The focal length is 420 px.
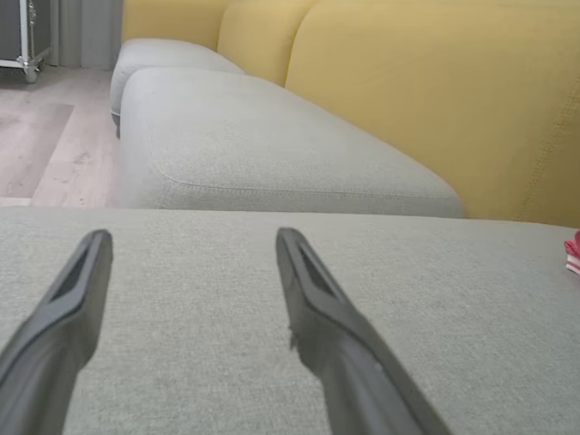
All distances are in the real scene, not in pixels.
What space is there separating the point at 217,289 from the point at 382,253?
16.9 centimetres

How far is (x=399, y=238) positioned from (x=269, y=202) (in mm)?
227

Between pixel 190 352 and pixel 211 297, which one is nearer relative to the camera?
pixel 190 352

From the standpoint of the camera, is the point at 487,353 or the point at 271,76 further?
the point at 271,76

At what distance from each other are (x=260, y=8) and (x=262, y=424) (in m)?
2.06

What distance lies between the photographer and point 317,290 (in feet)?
0.28

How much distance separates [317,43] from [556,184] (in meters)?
0.91

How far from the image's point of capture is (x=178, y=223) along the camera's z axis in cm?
37.7

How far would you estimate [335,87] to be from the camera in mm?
1302

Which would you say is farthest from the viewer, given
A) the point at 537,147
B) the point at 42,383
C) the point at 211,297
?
the point at 537,147

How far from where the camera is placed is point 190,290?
0.28 meters

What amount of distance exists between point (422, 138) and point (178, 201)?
22.82 inches

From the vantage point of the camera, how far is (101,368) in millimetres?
203

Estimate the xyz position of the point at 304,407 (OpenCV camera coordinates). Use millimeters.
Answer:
(7, 96, 219)

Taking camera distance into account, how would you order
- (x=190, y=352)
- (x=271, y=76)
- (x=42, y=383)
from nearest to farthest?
(x=42, y=383) < (x=190, y=352) < (x=271, y=76)

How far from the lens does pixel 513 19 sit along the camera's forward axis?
79.6 centimetres

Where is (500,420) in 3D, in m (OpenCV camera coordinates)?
(0.109, 0.108, 0.249)

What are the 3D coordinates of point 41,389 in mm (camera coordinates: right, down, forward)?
(-38, 27, 58)

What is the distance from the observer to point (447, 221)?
1.828ft

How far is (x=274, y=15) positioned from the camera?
1.77 meters

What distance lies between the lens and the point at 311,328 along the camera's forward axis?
0.273 ft

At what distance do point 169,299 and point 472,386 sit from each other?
183 mm

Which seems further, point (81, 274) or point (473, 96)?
point (473, 96)
